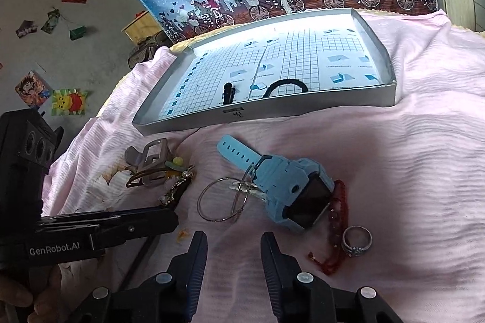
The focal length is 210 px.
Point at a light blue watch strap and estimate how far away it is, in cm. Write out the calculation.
Location: (232, 149)
Opposite edges: (230, 162), (244, 144)
Size in pixels = √((244 − 230)² + (162 − 144)²) = 23 px
Actual size ≈ 2.0 cm
Distance from the camera = focal length × actual size / size in pixels = 210 × 2.0 / 23 = 18.3 cm
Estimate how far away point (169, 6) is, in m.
0.84
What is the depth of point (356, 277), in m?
0.10
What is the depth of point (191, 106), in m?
0.30
